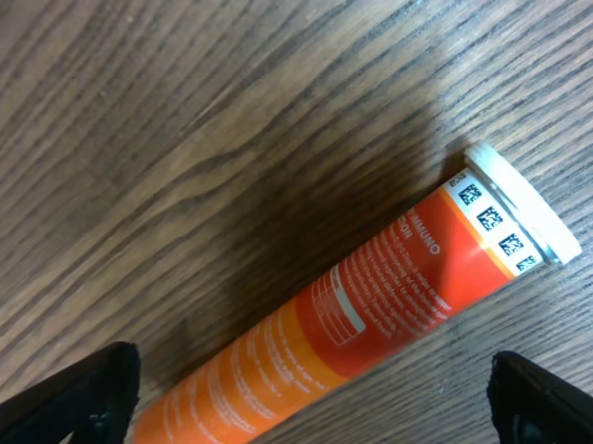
1. Is the white cap near (540, 221) positioned left of the gripper?
no
2. Straight-line distance from the fingertips of the gripper to the container near (482, 230): greater than 0.04 meters?
yes
